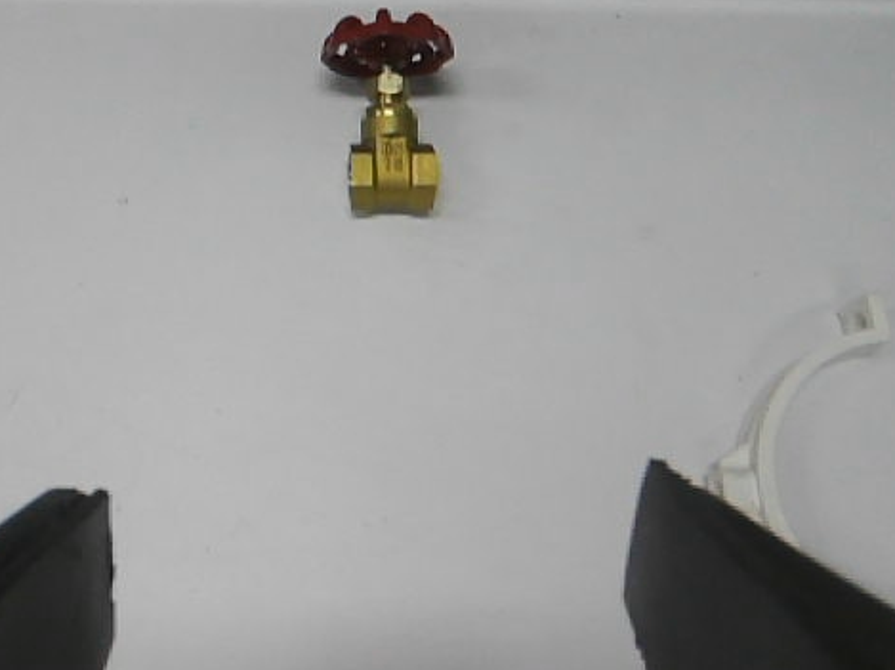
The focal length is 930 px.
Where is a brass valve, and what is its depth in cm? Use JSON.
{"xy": [395, 168], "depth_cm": 36.5}
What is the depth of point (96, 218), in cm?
37.3
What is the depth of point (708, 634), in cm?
10.0
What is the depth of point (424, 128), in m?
0.396
